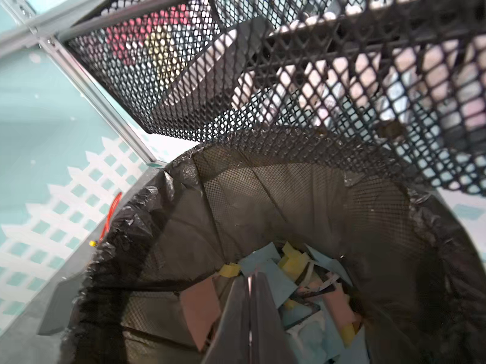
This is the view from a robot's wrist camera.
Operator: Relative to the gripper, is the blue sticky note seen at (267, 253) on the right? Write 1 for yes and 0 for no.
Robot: 1
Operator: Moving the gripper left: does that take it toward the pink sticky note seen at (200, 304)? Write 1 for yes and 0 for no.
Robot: 1
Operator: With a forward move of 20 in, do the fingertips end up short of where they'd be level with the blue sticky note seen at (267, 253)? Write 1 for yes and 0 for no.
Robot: 0
